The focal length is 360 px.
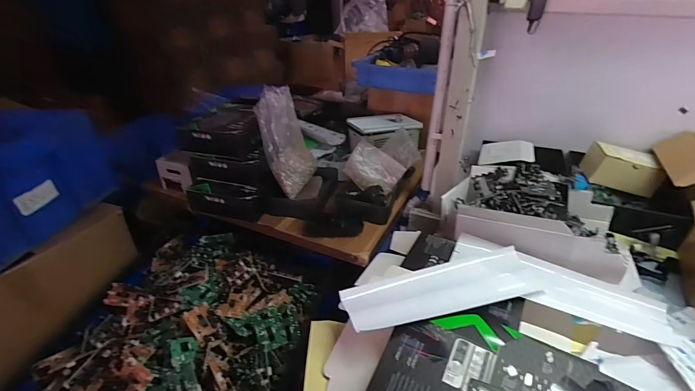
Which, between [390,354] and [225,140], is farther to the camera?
[225,140]

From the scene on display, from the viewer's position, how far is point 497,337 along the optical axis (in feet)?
1.46

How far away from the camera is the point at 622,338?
493 mm

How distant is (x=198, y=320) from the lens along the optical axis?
64.0 cm

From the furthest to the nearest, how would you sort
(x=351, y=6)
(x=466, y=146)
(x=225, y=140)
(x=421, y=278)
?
(x=351, y=6), (x=466, y=146), (x=225, y=140), (x=421, y=278)

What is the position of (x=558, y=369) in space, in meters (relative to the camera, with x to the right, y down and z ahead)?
(0.242, 0.200, 0.414)

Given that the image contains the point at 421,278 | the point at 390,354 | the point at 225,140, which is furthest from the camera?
the point at 225,140

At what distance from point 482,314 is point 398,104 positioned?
0.69 meters

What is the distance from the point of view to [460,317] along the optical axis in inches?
18.72

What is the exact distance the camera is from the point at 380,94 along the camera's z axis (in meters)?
1.05

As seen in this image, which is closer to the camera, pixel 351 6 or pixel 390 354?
pixel 390 354

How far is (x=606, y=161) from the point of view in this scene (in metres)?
0.74

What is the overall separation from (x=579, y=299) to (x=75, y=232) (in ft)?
3.04

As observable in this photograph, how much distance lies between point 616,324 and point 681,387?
0.09 meters

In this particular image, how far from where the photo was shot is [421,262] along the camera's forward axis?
0.58 meters

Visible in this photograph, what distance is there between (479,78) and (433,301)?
1.879ft

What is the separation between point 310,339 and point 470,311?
0.738 feet

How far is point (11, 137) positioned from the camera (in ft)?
2.36

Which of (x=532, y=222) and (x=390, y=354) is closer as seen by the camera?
(x=390, y=354)

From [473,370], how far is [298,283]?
1.404ft

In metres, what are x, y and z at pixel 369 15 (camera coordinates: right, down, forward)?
(0.095, -0.761, 1.529)

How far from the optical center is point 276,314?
2.164 ft

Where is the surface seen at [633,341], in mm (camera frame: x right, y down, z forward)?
(385, 196, 485)
